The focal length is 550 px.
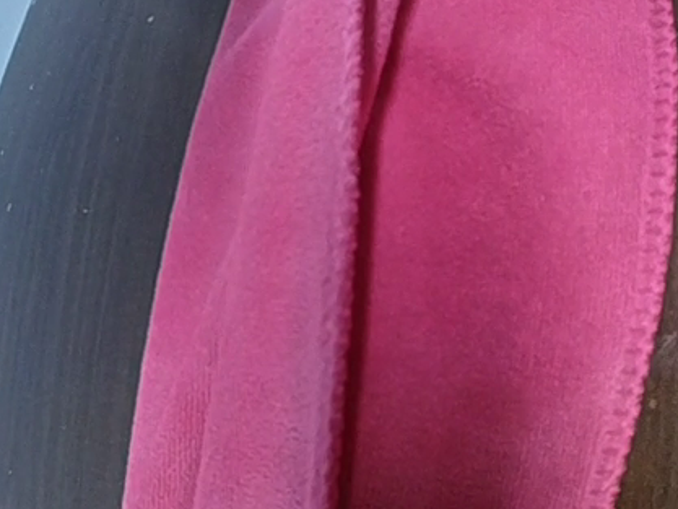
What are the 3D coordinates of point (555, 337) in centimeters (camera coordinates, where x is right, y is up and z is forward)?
(4.2, -1.6, 10.0)

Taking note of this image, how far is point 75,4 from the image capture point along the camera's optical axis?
0.367 metres

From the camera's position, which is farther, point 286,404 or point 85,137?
point 85,137

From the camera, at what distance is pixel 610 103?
105mm

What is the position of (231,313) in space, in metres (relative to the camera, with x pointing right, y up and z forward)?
(-0.029, -0.015, 0.143)

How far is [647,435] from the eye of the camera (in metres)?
0.086

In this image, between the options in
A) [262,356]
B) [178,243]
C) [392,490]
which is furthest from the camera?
[178,243]

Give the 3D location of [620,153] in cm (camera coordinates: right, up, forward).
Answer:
(5.8, 2.2, 10.2)

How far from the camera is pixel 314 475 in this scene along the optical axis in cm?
11.2

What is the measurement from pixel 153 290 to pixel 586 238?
146mm

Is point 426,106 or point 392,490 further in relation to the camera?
point 426,106

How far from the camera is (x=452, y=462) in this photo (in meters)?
0.103

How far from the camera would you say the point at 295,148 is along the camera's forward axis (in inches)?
5.57

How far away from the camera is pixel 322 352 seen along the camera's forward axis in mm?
120

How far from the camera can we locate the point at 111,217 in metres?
0.225

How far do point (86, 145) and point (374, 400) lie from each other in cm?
22.3

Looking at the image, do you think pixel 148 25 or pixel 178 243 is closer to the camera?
pixel 178 243

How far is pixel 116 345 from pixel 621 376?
6.90 inches

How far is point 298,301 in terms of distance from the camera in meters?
0.128

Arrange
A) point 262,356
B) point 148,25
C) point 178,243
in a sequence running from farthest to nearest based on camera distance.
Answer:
1. point 148,25
2. point 178,243
3. point 262,356

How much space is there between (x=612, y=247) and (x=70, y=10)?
0.425m

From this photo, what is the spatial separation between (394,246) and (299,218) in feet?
0.082

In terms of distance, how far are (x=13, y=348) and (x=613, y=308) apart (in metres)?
0.295
